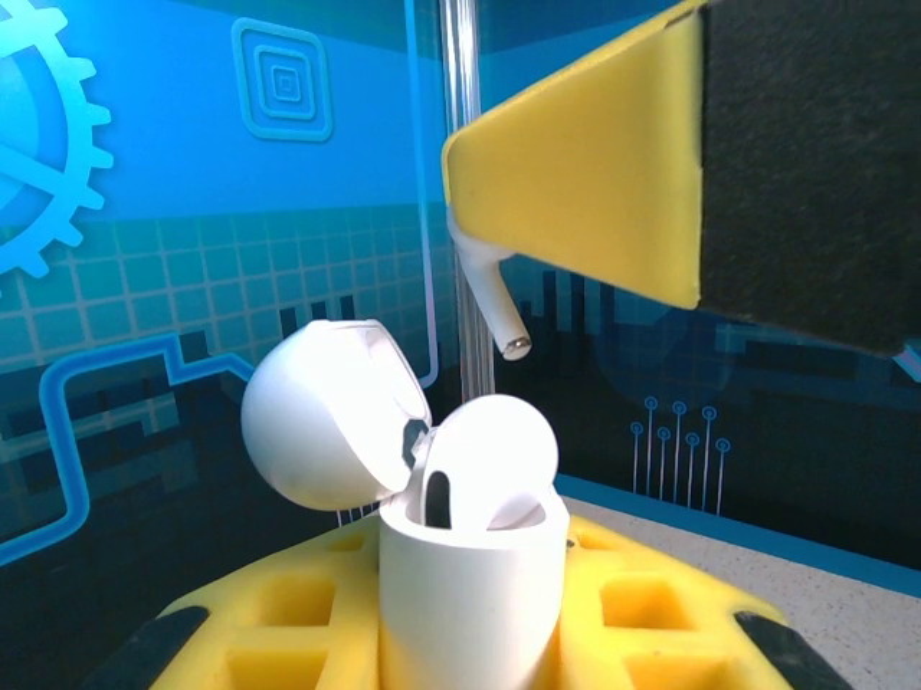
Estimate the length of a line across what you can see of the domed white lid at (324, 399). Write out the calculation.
Physical span ≈ 2.0 cm
Endpoints: (292, 335), (375, 501)
Span in the image = √((375 − 292)² + (501 − 335)²) = 186 px
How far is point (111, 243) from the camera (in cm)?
48.4
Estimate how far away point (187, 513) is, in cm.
55.8
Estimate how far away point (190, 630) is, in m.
0.056
